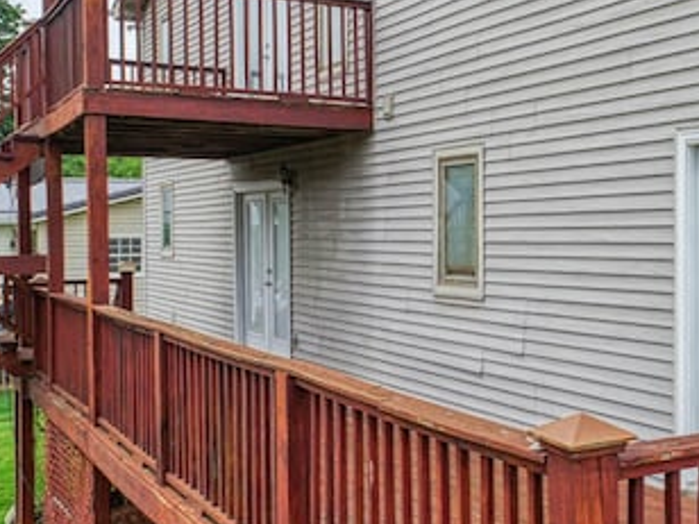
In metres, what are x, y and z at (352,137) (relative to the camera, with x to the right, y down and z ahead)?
(0.06, -1.29, 8.25)

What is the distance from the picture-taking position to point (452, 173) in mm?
6723

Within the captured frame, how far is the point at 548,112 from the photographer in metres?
5.52

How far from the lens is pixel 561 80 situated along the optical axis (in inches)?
212

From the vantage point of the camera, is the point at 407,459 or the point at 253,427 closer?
the point at 407,459

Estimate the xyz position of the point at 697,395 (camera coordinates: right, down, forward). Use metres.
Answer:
(2.00, 0.77, 4.35)

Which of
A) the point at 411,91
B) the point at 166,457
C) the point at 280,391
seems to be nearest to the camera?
the point at 280,391

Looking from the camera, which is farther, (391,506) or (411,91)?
(411,91)

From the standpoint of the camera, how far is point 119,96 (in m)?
6.71

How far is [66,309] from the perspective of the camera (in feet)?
24.5

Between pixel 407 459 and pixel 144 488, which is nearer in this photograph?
pixel 407 459

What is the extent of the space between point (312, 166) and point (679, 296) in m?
5.42

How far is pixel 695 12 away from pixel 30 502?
9.65 metres

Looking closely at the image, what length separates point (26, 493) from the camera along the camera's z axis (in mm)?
10621

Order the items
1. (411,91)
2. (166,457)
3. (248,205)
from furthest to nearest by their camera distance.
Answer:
(248,205) > (411,91) > (166,457)

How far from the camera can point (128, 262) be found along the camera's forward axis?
22.4 m

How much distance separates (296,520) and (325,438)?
0.41 metres

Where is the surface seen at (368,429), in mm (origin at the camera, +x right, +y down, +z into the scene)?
(77, 571, 2752)

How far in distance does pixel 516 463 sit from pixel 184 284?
11.8m

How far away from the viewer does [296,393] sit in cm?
320

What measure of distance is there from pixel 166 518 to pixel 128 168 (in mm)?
43578

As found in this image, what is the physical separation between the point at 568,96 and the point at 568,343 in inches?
67.6

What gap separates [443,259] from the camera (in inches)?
269
